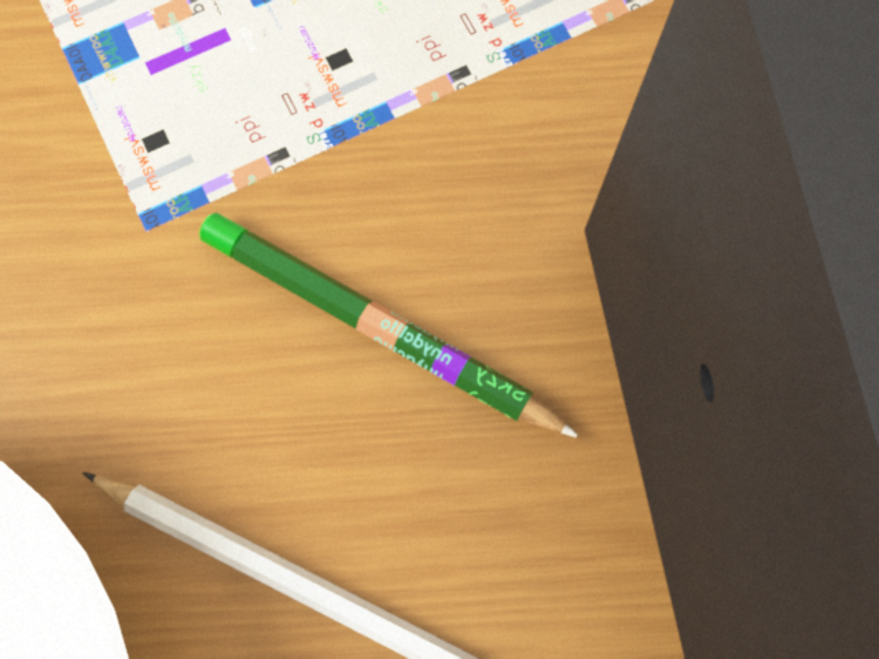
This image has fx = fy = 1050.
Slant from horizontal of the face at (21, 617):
35°
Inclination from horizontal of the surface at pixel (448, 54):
0°
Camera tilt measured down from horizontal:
75°
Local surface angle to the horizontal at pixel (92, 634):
55°
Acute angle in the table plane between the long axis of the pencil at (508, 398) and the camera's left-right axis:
30°
